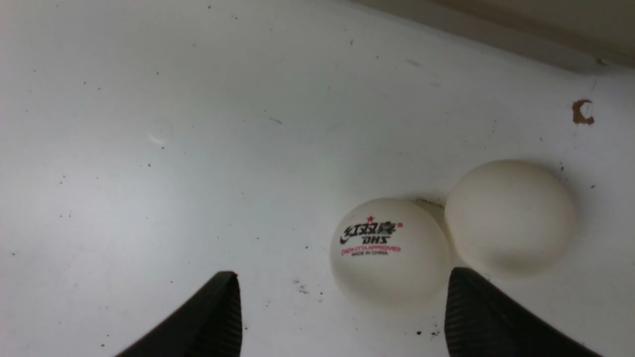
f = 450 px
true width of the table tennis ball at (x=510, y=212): 0.04 meters
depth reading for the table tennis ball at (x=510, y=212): 0.15 meters
